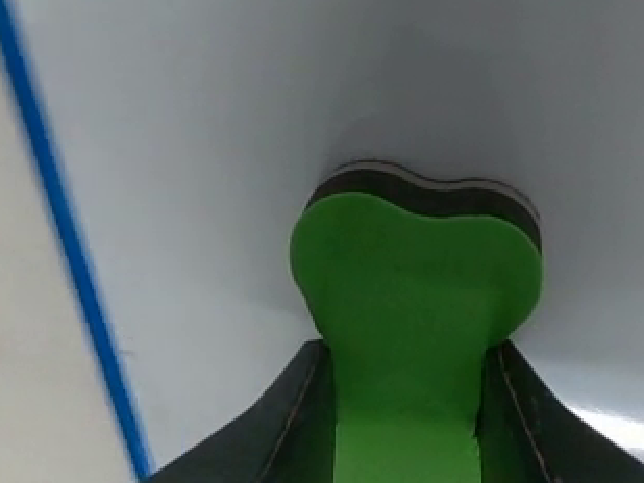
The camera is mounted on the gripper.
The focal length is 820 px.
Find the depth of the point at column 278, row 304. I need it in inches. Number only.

6.5

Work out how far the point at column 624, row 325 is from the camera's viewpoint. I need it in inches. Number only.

5.6

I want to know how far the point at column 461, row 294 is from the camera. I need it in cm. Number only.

13.7

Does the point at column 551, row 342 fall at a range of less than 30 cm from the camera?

yes

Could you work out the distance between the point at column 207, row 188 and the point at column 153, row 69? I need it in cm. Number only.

2.3

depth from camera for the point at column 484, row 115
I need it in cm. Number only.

13.3

